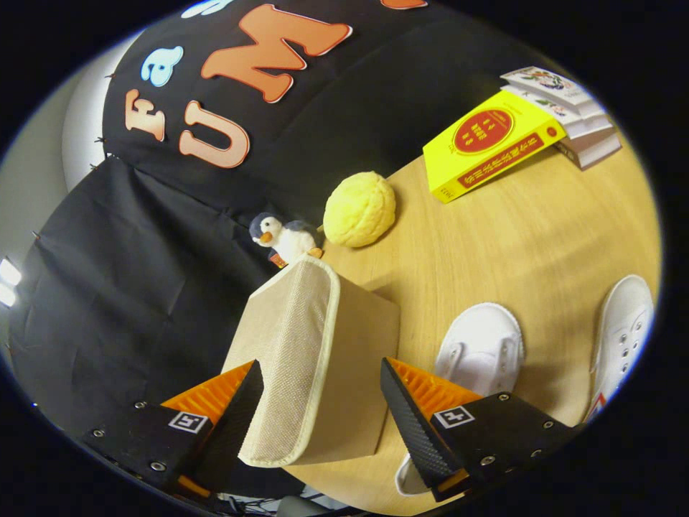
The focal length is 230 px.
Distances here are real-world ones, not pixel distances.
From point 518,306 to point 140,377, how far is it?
116.6 centimetres

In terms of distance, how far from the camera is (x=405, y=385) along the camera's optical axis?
10.3 cm

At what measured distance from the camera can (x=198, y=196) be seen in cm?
92.0

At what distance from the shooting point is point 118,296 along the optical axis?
24.37 inches

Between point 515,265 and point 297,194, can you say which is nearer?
point 515,265

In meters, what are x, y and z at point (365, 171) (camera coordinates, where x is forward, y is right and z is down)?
(0.667, 0.069, -0.302)

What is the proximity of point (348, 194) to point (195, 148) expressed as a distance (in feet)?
2.26

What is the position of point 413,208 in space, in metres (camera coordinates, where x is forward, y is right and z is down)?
(0.430, 0.133, -0.109)

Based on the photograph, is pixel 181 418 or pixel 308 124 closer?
pixel 181 418

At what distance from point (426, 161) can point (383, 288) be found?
284 millimetres

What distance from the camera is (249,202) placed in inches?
36.38

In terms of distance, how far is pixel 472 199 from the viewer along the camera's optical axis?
316 millimetres

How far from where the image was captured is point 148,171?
774 mm

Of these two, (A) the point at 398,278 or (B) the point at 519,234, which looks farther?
(A) the point at 398,278

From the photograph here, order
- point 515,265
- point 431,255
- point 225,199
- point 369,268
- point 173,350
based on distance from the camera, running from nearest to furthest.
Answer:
1. point 515,265
2. point 431,255
3. point 369,268
4. point 173,350
5. point 225,199

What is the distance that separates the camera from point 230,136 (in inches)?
23.77

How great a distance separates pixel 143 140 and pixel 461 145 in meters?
1.13

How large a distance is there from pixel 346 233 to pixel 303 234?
0.23 meters

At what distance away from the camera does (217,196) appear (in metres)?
0.91

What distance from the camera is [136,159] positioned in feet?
2.26

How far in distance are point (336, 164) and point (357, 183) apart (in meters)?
0.30

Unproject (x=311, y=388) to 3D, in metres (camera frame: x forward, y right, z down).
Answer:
(0.170, -0.025, 0.126)

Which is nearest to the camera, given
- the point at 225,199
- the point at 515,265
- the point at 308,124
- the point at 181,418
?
the point at 181,418
